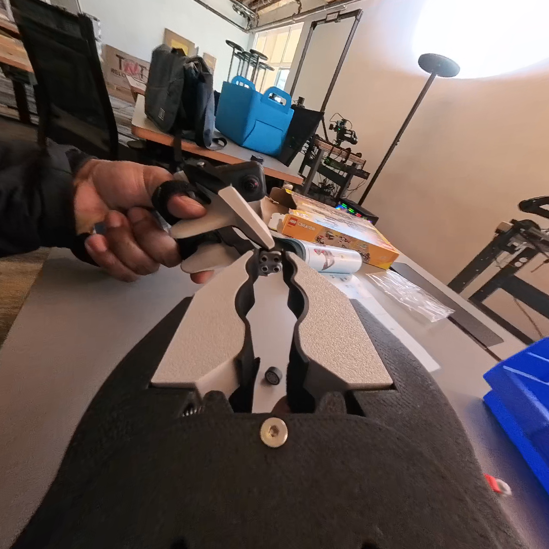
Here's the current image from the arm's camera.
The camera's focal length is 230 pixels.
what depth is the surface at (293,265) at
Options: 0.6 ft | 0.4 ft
0.4 ft
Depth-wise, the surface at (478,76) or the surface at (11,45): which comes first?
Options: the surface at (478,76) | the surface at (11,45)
the surface at (11,45)
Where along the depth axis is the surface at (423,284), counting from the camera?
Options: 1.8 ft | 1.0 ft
1.8 ft
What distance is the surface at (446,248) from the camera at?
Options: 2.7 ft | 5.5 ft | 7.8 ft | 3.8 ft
7.8 ft
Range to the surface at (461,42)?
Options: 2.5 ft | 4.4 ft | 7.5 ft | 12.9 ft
7.5 ft
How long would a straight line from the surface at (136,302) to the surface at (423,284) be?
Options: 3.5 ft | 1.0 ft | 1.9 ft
1.9 ft
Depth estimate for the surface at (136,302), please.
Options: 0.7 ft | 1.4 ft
0.7 ft
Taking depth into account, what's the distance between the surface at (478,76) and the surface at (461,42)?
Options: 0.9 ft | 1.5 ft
1.5 ft
